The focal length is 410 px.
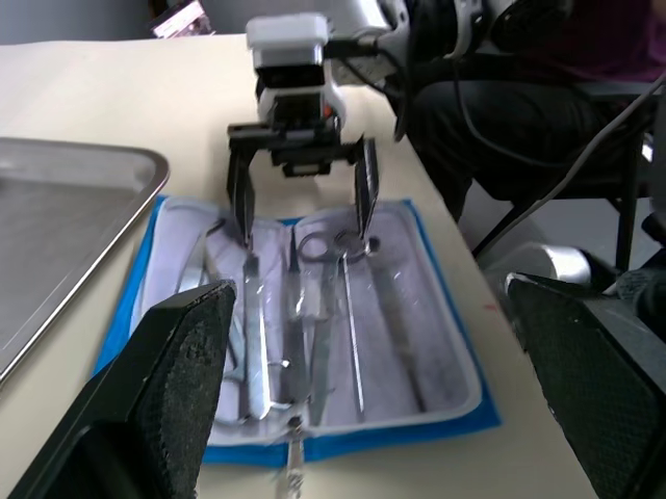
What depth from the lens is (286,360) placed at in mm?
201

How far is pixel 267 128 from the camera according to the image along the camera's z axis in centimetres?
27.2

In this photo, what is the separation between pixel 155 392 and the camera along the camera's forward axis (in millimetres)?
60

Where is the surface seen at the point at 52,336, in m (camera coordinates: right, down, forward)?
(-0.155, 0.049, 0.220)

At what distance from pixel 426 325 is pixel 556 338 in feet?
0.45

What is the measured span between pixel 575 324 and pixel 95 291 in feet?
0.83

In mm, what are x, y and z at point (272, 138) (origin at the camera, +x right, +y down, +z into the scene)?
(-42, -72, 269)

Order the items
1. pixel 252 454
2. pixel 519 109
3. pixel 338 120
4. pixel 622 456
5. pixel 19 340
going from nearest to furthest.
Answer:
pixel 622 456, pixel 252 454, pixel 19 340, pixel 338 120, pixel 519 109

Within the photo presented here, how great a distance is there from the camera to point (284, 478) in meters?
0.17

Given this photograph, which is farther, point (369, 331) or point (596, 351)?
point (369, 331)

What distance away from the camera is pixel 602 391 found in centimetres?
6.7

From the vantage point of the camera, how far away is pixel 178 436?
0.07 meters

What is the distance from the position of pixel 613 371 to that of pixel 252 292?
19.4cm

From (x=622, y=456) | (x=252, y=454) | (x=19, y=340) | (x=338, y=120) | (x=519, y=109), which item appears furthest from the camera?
(x=519, y=109)

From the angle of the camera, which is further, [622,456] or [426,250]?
[426,250]

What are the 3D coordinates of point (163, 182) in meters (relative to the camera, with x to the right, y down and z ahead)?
(-0.131, -0.050, 0.311)

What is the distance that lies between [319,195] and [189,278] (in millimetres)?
117

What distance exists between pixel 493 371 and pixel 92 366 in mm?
203

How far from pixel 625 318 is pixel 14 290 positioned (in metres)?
0.31

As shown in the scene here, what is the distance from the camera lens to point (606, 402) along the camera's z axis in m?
0.07

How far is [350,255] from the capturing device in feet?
0.85

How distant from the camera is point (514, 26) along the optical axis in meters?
0.28

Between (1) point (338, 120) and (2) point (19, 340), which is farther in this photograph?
(1) point (338, 120)
